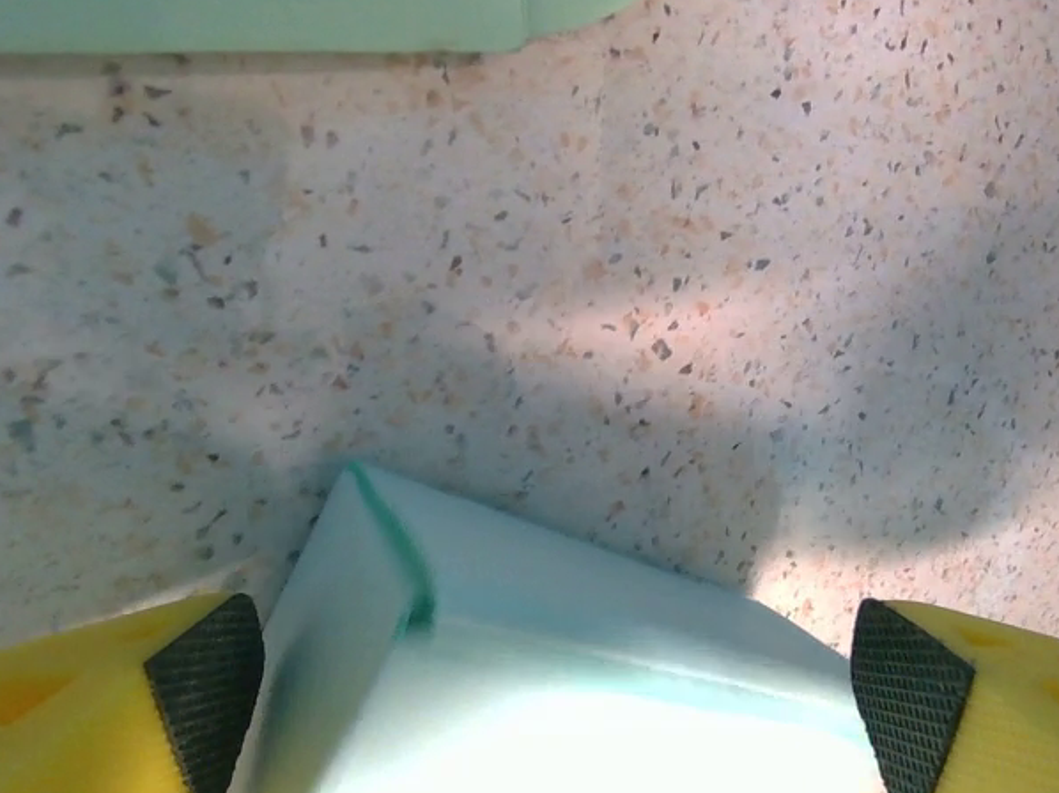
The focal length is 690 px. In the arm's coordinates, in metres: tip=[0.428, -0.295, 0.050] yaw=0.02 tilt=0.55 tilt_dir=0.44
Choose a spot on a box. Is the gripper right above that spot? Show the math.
Box: at (548, 664)
Spot straight below the gripper: (556, 632)
Gap right in the image ≈ -0.006 m
Gap up in the image ≈ 0.003 m
Image right, in the arm's axes = (cos(yaw), sin(yaw)) = (cos(0.02), sin(0.02)) = (1.000, 0.020)
Image up, in the arm's axes = (-sin(yaw), cos(yaw)) = (-0.020, 1.000)
Move = gap right × image right + gap up × image up = -0.006 × (1.000, 0.020) + 0.003 × (-0.020, 1.000) = (-0.006, 0.003) m
Goal = tip + move = (0.428, -0.295) + (-0.006, 0.003) = (0.422, -0.292) m
Length of the move = √((-0.006)² + 0.003²) = 0.007 m
Lined up (within 0.02 m)? 0.007 < 0.02, so yes
